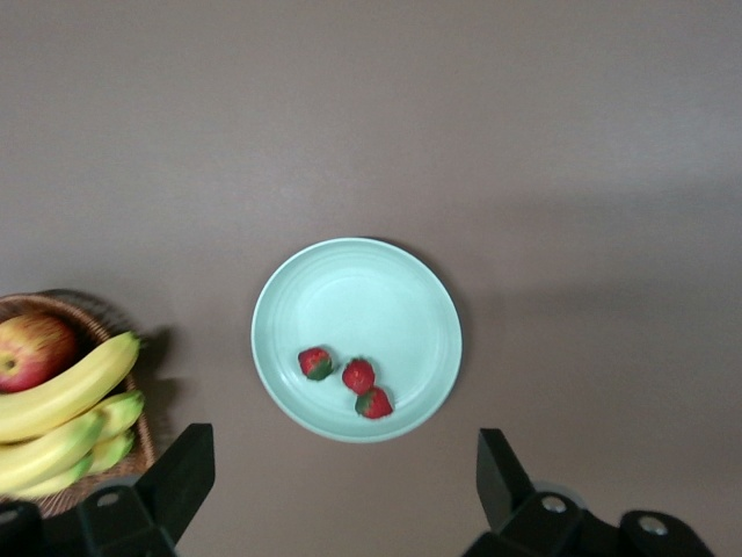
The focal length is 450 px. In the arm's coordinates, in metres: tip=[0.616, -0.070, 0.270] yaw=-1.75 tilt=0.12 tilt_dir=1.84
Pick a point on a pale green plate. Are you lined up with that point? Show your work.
Pale green plate: at (394, 291)
Spot straight below the gripper: (395, 308)
Offset right in the image ~ -0.001 m
Offset up in the image ~ 0.016 m
Image right, in the arm's axes = (cos(yaw), sin(yaw)) = (cos(-1.75), sin(-1.75)) = (-0.178, -0.984)
Image up, in the arm's axes = (-sin(yaw), cos(yaw)) = (0.984, -0.178)
Move = offset right * image right + offset up * image up = -0.001 * (-0.178, -0.984) + 0.016 * (0.984, -0.178) = (0.016, -0.002) m
Goal = tip + move = (0.616, -0.070) + (0.016, -0.002) = (0.632, -0.072) m
Length of the move = sqrt(0.016**2 + (-0.002)**2) = 0.016 m
Lined up (within 0.02 m)? 0.016 < 0.02, so yes
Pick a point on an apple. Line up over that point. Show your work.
Apple: at (29, 352)
Spot straight below the gripper: (395, 308)
Offset right in the image ~ -0.332 m
Offset up in the image ~ -0.031 m
Image right, in the arm's axes = (cos(yaw), sin(yaw)) = (cos(-1.75), sin(-1.75)) = (-0.178, -0.984)
Image up, in the arm's axes = (-sin(yaw), cos(yaw)) = (0.984, -0.178)
Move = offset right * image right + offset up * image up = -0.332 * (-0.178, -0.984) + (-0.031) * (0.984, -0.178) = (0.029, 0.332) m
Goal = tip + move = (0.616, -0.070) + (0.029, 0.332) = (0.645, 0.262) m
Length of the move = sqrt(0.029**2 + 0.332**2) = 0.333 m
Lined up before moving (within 0.02 m)? 0.333 >= 0.02, so no
